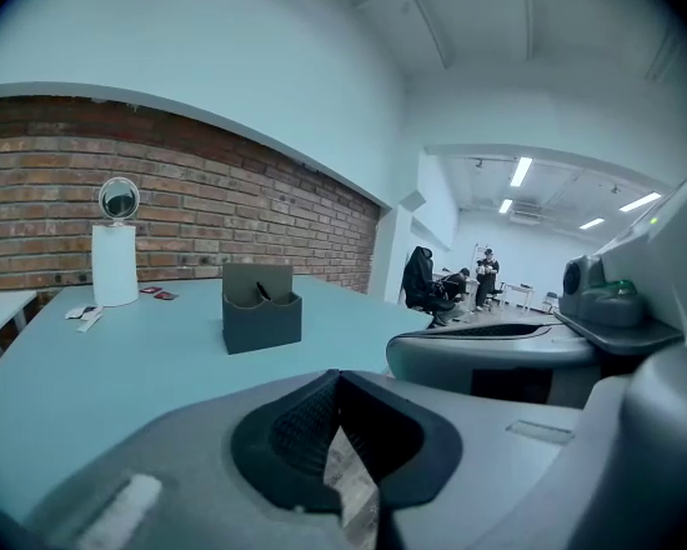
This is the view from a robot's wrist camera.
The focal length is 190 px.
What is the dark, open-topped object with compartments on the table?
It looks like a desk organizer.
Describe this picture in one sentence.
A gripper is over a pale blue-green table holding a dark organizer, a white cylinder with a round shiny top and a few small items, with a brick wall behind and people in a white room in the background.
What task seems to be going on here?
Possibly tidying items on a table
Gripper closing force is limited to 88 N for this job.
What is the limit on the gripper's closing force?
The closing force is limited to 88 N.
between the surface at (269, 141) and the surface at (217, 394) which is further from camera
The surface at (269, 141)
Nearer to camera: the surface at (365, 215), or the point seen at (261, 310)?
The point seen at (261, 310)
